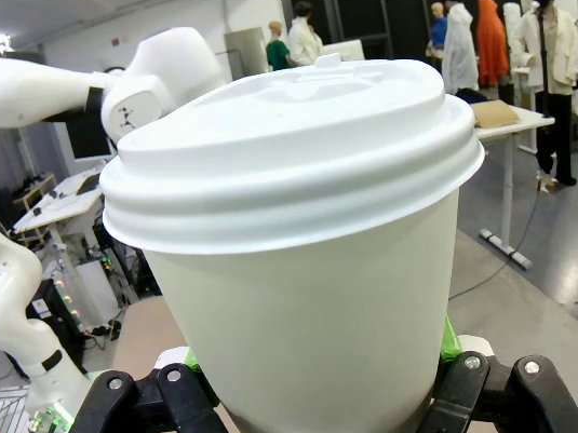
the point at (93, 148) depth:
2.75 m
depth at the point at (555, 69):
2.15 m
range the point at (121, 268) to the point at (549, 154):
3.22 m
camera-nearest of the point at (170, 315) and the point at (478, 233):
the point at (170, 315)
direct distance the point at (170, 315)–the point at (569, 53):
2.87 m
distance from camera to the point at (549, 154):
2.64 m
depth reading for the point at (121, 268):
2.20 m
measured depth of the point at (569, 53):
2.06 m
